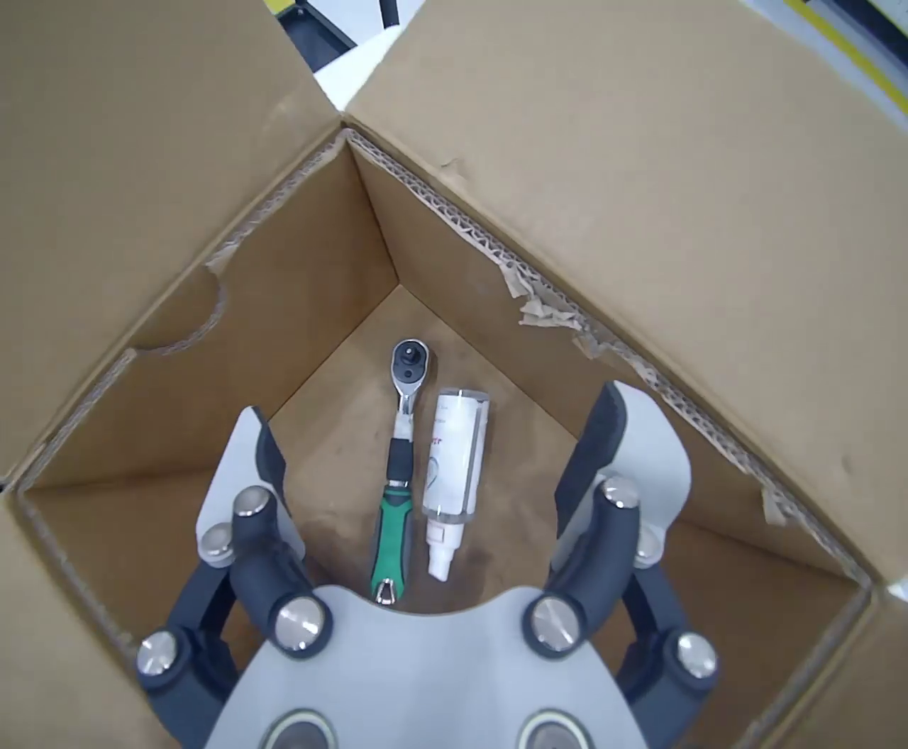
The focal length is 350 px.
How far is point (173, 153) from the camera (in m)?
0.119
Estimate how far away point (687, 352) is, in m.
0.128
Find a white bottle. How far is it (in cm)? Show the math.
Location: (455, 455)
Edge pixels: (438, 580), (465, 389)
Apparent span = sqrt((465 - 438)**2 + (580 - 389)**2) = 193 px
Real span ~ 14.1 cm
Depth = focal length * real span / apparent span = 350 * 14.1 / 193 = 25.6 cm
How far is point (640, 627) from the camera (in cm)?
7.7
